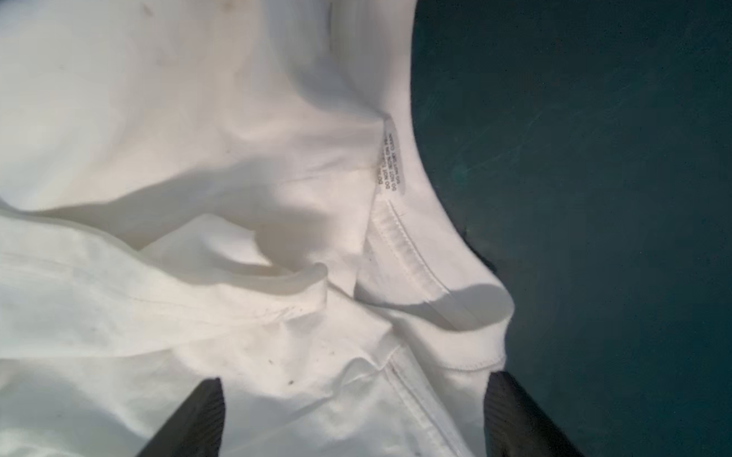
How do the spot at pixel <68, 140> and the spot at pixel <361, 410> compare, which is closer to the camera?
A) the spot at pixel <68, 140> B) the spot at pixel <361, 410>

A) the spot at pixel <68, 140>

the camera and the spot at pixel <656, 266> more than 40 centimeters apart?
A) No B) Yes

A) No

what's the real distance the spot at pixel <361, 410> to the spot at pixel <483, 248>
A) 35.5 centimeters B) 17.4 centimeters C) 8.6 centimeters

C) 8.6 centimeters

